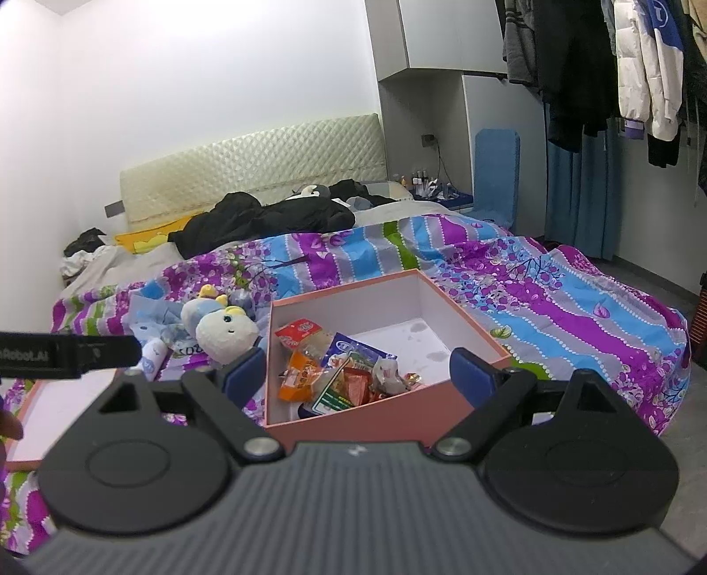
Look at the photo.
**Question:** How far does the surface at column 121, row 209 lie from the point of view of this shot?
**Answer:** 1.852 m

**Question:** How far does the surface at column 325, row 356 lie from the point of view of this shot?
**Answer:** 0.551 m

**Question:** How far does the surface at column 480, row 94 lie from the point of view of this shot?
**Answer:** 1.757 m

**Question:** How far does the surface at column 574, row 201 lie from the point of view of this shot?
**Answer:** 1.959 m

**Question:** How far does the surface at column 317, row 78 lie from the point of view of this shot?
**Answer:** 1.947 m

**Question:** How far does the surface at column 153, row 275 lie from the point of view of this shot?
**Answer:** 1.045 m

